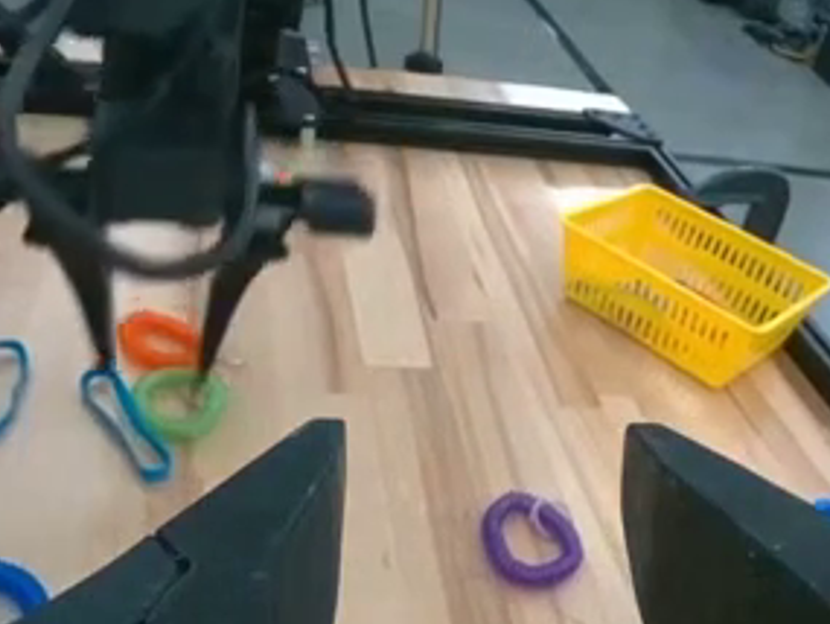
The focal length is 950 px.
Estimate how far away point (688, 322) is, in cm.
57.3
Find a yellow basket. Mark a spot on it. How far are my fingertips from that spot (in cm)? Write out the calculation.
Where the fingertips would meet: pixel (502, 455), depth ~ 10.9 cm
Yellow basket: pixel (674, 287), depth ~ 57.1 cm
Ahead = object depth - fingertip depth = 57.1 - 10.9 = 46.2 cm
Right of the fingertips ~ 14.8 cm
Down from the fingertips ~ -2.3 cm
Straight-line distance = sqrt(ahead**2 + right**2 + down**2) = sqrt(46.2**2 + 14.8**2 + (-2.3)**2) = 48.6 cm
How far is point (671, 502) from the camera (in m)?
0.092
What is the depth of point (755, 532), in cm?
7.7
